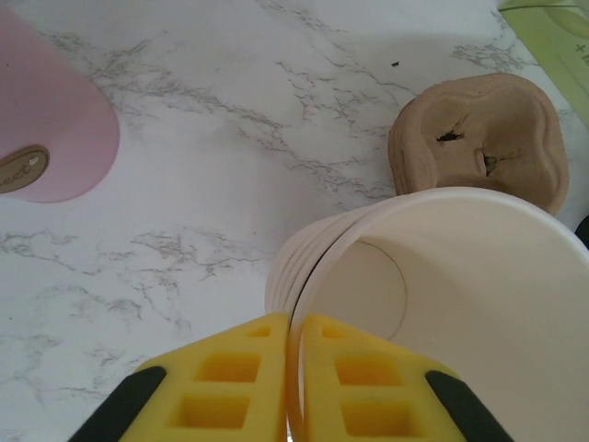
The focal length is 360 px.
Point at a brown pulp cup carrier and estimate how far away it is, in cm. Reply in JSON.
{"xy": [485, 131], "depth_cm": 26.6}
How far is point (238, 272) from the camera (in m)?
0.287
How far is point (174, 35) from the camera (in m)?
0.292
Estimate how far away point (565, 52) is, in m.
0.293
